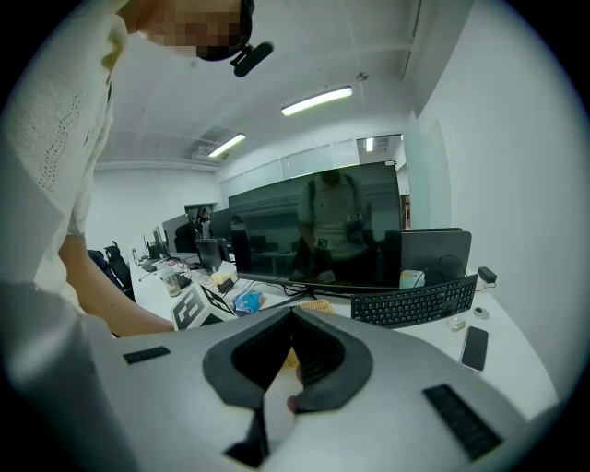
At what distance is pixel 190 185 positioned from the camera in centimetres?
325.8

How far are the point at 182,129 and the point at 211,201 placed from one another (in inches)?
84.65

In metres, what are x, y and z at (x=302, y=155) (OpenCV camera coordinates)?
(0.180, -1.750, 2.656)

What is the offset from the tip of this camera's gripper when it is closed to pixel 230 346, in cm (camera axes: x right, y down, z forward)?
(-2.1, -0.6, -5.8)

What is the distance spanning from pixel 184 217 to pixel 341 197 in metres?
0.908

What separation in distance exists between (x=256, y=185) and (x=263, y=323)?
3642mm

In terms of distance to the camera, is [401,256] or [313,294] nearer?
[401,256]

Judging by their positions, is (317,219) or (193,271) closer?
(317,219)

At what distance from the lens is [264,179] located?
10.437ft

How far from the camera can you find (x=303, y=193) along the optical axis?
413mm

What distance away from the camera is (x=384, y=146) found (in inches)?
82.54

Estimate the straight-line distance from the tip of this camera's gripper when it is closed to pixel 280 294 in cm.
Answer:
54.1

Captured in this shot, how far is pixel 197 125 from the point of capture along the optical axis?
225.2 centimetres

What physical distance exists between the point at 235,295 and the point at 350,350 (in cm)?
71.4

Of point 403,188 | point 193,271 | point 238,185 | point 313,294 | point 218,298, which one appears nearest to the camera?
point 218,298

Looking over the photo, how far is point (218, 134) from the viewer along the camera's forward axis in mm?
2831

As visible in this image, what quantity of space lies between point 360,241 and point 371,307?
0.181 meters

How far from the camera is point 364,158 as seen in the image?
7.595 feet

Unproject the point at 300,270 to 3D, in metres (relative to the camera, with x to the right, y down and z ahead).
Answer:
(0.019, 0.106, 0.455)

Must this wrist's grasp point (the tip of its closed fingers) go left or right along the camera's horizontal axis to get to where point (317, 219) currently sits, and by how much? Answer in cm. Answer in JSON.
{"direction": "right", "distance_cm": 7.6}

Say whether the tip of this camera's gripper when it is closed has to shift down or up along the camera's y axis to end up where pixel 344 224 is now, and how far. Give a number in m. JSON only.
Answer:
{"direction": "up", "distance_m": 0.093}

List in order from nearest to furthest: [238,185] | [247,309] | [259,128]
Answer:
1. [247,309]
2. [259,128]
3. [238,185]

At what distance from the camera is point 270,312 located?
0.091 meters

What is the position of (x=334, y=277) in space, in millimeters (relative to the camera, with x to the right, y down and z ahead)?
(122, 120, 406)

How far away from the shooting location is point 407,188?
2132mm

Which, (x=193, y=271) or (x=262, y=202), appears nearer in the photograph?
(x=262, y=202)

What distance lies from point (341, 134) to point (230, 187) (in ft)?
10.421
